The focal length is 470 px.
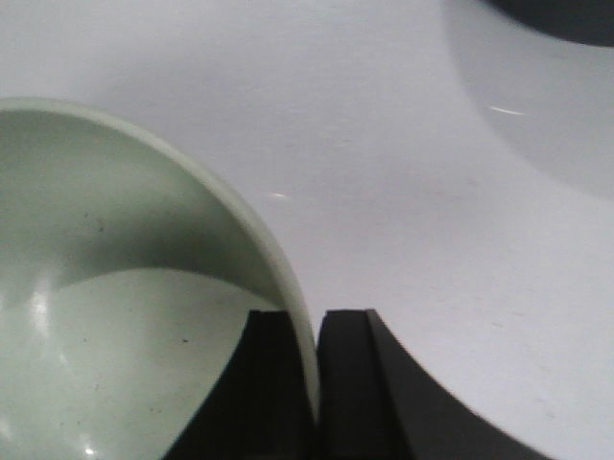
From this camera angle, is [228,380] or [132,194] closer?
[228,380]

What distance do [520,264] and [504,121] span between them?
0.065 meters

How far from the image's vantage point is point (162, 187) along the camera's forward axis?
150 millimetres

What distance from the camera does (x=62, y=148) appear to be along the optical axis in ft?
0.459

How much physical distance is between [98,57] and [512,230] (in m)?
0.216

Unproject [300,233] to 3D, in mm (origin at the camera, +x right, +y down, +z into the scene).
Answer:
(-1, 7, 223)

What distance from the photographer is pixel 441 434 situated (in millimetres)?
72

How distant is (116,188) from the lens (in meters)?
0.148

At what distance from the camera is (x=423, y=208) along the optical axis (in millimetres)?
217

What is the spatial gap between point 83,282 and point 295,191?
0.334ft

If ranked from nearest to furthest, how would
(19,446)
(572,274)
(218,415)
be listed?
(218,415) < (19,446) < (572,274)

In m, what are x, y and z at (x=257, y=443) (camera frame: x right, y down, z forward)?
(-0.007, 0.034, 0.072)

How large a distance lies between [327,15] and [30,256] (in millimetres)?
164

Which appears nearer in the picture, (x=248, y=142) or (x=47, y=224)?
(x=47, y=224)

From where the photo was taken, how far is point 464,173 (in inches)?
8.49

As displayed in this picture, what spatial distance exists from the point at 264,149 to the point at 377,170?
5.5 centimetres

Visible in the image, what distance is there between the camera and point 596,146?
0.210 m

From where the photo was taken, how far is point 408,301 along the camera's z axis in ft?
0.710

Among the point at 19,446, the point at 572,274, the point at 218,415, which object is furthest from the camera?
the point at 572,274

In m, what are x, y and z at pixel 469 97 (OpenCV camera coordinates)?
(0.076, -0.056, 0.217)

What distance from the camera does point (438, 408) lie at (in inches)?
3.07

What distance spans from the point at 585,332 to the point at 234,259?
0.519ft
